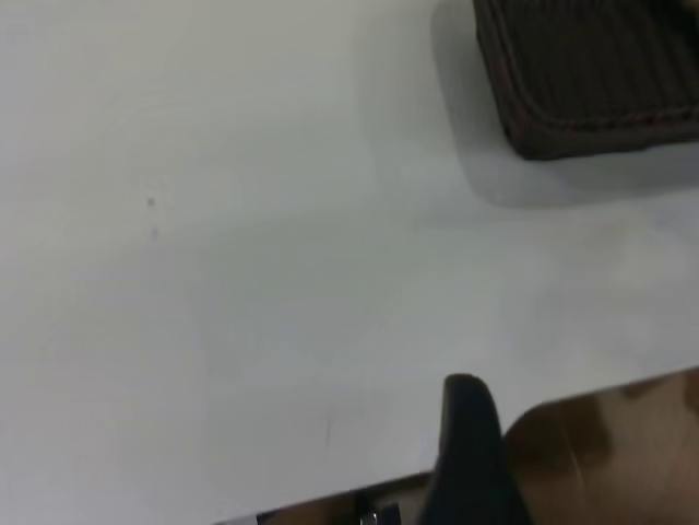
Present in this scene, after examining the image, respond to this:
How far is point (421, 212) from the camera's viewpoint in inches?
19.56

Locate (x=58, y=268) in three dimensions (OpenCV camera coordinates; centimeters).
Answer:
(-21.2, -0.1, 47.9)

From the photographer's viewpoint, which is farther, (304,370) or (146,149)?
(146,149)

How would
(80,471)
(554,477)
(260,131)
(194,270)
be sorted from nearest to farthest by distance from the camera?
(80,471) → (194,270) → (260,131) → (554,477)

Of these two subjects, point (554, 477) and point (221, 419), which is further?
point (554, 477)

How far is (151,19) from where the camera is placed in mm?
555

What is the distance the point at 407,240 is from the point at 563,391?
149 millimetres

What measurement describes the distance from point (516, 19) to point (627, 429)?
2.964ft

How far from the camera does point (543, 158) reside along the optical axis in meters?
0.503

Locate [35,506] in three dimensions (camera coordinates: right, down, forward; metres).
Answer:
(-0.202, 0.149, 0.424)

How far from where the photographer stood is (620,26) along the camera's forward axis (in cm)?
53.7

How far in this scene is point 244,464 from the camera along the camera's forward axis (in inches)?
17.07

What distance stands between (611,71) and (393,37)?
17.3cm

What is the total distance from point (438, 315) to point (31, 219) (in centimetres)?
30.3

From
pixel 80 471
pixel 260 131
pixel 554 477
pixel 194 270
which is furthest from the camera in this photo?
pixel 554 477

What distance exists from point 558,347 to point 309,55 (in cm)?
30.1

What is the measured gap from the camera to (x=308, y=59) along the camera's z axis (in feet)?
1.786

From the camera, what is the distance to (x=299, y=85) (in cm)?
53.6

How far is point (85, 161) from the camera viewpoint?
509 millimetres

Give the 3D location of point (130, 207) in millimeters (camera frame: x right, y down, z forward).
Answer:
(-167, -47, 496)

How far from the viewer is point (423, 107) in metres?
0.530

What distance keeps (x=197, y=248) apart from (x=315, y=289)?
0.091m
